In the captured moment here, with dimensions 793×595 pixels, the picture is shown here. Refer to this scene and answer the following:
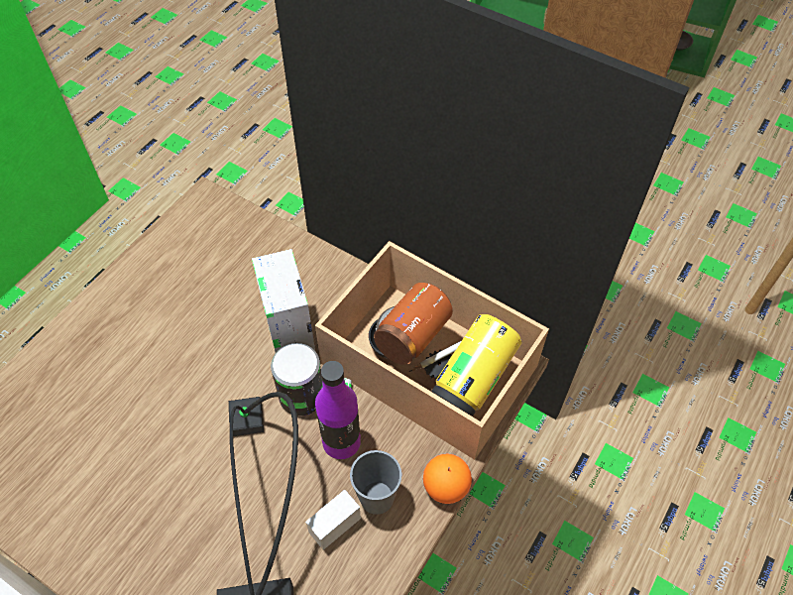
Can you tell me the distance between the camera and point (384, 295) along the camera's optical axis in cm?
140.0

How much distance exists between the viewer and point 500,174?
151.3 centimetres

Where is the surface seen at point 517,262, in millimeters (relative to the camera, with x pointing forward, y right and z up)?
(1682, 257, 74)

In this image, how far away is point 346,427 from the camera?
1.143 meters

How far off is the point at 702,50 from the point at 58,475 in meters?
2.606

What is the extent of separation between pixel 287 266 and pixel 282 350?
129mm

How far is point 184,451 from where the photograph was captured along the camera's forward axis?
4.061ft

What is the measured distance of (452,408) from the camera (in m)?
1.149

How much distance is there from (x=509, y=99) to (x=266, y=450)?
28.01 inches

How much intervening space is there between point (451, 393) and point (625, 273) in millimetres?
1345

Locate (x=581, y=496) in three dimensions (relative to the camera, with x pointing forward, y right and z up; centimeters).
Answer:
(196.9, 45.8, -49.2)

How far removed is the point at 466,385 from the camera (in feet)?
3.801

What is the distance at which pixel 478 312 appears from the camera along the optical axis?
130.1 centimetres

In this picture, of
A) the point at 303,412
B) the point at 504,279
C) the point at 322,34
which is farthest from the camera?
the point at 504,279

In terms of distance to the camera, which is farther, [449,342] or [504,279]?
[504,279]

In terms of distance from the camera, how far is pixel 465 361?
3.836 feet

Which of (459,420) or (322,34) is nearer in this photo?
(459,420)
